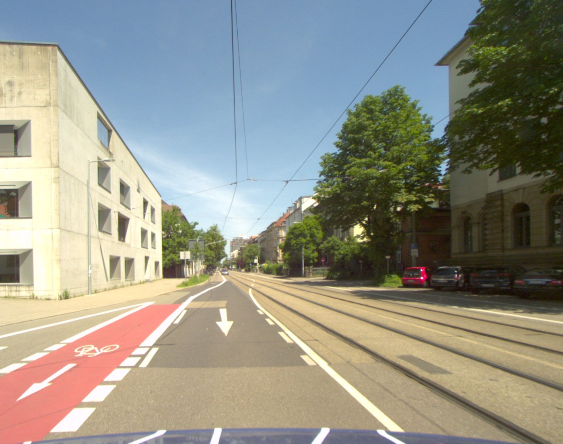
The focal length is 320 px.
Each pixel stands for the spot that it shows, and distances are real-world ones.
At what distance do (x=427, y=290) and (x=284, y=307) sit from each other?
13889 mm

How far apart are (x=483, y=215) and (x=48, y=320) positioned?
1183 inches

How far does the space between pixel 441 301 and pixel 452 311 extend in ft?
14.7

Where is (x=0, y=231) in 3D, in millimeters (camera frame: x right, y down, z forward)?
(-14770, 319, 14248)

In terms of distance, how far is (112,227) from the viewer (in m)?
23.0

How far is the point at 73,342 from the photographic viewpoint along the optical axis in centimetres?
641

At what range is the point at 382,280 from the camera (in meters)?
27.5

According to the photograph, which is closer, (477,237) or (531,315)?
(531,315)

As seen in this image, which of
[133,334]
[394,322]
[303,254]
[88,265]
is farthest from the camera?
[303,254]

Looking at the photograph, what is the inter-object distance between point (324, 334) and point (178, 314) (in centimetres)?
551

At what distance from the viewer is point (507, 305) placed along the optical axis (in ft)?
52.3

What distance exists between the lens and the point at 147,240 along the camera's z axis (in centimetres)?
3498

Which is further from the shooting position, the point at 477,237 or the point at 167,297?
the point at 477,237

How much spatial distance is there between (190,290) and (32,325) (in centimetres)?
1624

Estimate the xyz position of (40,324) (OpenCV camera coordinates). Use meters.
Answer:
(-8.06, 3.35, 8.91)

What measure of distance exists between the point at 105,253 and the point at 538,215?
92.7 feet

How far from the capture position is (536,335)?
887 centimetres

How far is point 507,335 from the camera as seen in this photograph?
8.95 meters

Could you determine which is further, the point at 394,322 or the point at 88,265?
the point at 88,265

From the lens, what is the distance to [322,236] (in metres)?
53.1

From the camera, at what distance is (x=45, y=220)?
1480 centimetres

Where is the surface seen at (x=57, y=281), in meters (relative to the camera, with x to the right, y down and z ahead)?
(-11.76, 2.96, 14.46)

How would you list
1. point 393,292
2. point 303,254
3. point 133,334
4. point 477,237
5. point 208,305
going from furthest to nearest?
point 303,254
point 477,237
point 393,292
point 208,305
point 133,334
